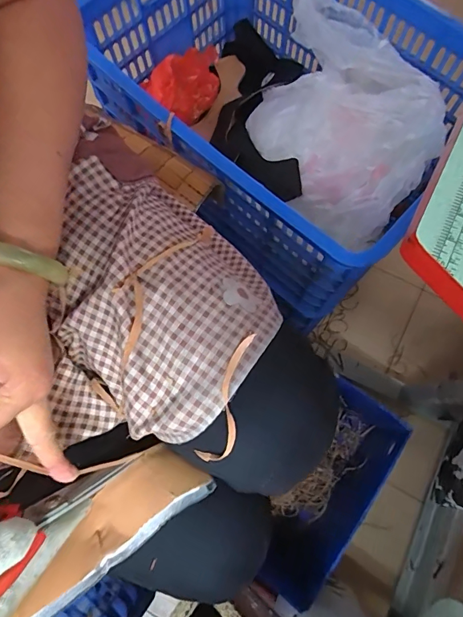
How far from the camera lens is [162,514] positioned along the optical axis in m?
0.302

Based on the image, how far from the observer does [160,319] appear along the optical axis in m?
0.303

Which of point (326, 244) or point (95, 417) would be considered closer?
point (95, 417)

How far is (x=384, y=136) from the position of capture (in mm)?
582

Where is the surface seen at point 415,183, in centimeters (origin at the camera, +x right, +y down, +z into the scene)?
(27.5, -18.7, 58.3)

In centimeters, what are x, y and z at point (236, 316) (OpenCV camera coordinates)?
(0.4, 0.6, 30.4)

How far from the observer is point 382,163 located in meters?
0.586

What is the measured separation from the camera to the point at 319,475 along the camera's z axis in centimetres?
75.1

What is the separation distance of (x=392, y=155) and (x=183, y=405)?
1.625ft

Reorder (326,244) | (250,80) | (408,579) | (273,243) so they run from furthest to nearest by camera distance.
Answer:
(250,80) → (408,579) → (273,243) → (326,244)

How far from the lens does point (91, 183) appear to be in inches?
13.95

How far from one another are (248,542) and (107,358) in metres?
0.192

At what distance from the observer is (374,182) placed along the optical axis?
604mm

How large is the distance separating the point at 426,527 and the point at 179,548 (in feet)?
2.218

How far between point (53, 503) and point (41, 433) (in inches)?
2.50

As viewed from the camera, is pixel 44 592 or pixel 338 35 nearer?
pixel 44 592

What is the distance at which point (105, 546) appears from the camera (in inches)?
11.87

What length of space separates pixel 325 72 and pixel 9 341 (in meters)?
0.660

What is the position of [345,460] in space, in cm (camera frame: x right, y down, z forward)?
(26.6, 35.2, 93.0)

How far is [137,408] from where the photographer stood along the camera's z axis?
302 millimetres

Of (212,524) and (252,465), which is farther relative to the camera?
(212,524)

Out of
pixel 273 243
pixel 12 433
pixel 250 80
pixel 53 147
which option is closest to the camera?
pixel 53 147

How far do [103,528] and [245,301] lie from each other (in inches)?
8.21
